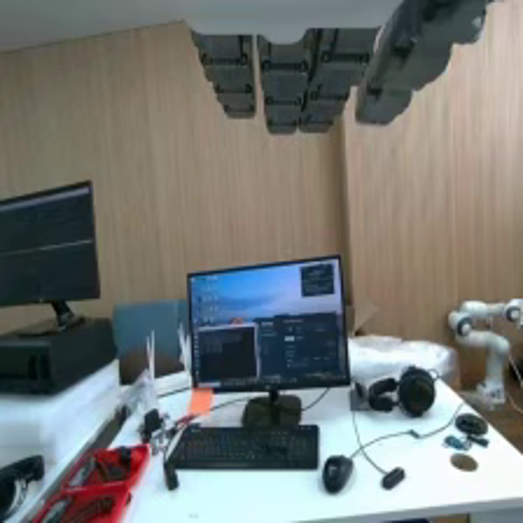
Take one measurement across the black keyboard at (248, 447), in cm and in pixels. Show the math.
Actual size: about 42.6 cm
Opposite edges: (176, 447), (316, 447)
Apparent size = 316 - 176 = 140 px
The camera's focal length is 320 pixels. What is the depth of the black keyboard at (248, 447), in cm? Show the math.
Distance from the camera = focal length * actual size / apparent size = 320 * 42.6 / 140 = 97.4 cm
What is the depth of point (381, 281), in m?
2.579
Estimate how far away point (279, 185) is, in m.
2.800
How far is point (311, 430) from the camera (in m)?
0.971
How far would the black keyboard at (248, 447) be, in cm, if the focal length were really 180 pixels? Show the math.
Distance from the camera = focal length * actual size / apparent size = 180 * 42.6 / 140 = 54.8 cm
